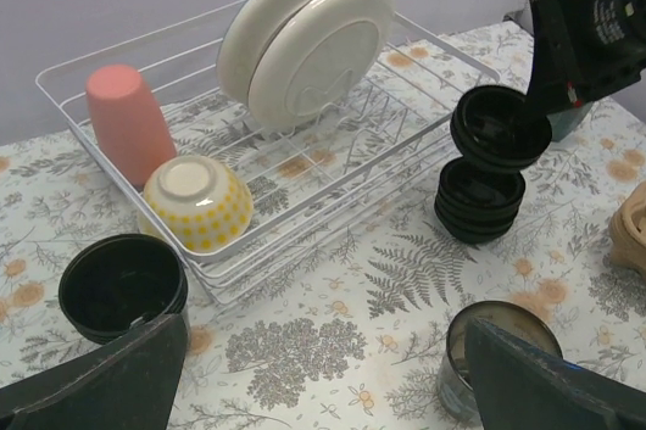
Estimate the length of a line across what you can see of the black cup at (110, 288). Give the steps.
True span ≈ 8.8 cm
Edge pixels: (61, 309), (180, 261)
Span in the image = sqrt((180 - 61)^2 + (309 - 261)^2) = 128 px
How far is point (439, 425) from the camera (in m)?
0.417
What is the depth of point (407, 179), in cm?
58.8
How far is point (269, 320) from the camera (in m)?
0.466
